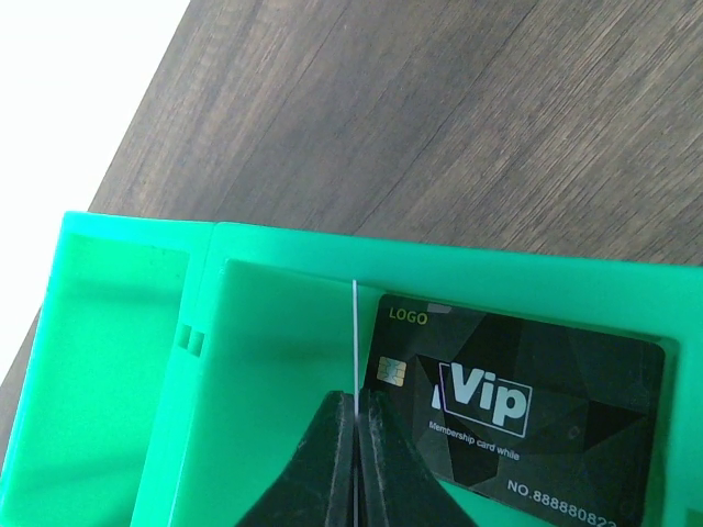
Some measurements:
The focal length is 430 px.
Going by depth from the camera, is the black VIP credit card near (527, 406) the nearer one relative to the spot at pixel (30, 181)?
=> yes
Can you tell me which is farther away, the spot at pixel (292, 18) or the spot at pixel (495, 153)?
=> the spot at pixel (292, 18)
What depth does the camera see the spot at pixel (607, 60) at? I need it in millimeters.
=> around 140 mm
